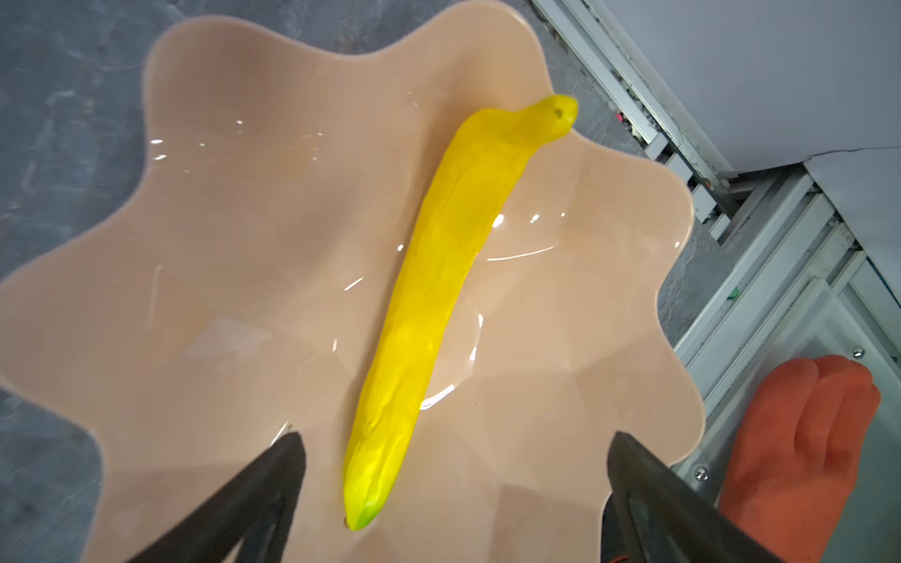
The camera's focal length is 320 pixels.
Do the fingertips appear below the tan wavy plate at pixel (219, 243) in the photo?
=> Yes.
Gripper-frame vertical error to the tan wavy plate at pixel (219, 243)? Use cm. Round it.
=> The up/down move of the end effector in its own frame that lines it up with the tan wavy plate at pixel (219, 243) is 4 cm up.
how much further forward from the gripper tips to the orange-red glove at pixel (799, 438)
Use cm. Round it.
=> 9 cm along the approach axis.
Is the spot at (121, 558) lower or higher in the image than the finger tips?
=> In the image, the spot at (121, 558) appears lower than the finger tips.
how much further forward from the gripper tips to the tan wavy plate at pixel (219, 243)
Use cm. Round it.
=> 6 cm along the approach axis.
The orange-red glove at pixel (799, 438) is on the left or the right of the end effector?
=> Right, I think.
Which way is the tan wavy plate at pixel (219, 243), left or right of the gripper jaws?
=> Looks like left.
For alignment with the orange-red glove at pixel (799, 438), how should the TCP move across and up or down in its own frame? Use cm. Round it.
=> Move the gripper 24 cm right and 11 cm down.
